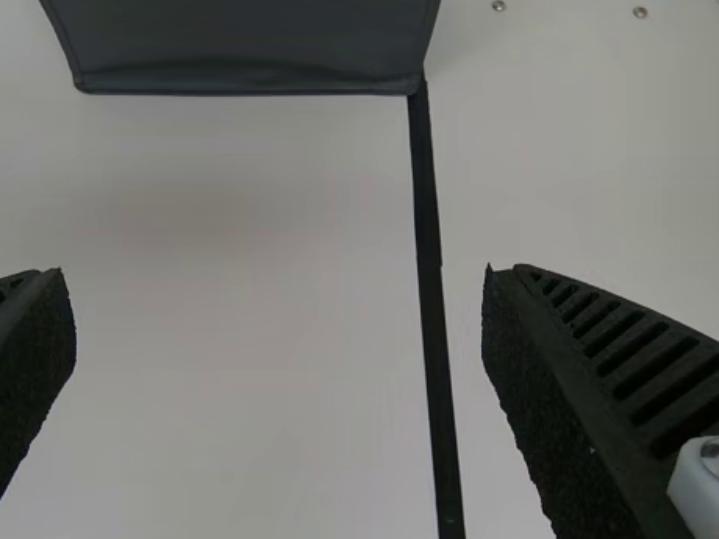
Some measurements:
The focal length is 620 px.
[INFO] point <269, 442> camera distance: 41 cm
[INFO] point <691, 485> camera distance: 7 cm
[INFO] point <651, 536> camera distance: 6 cm
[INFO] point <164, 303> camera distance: 44 cm
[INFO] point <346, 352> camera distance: 44 cm
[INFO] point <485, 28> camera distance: 57 cm
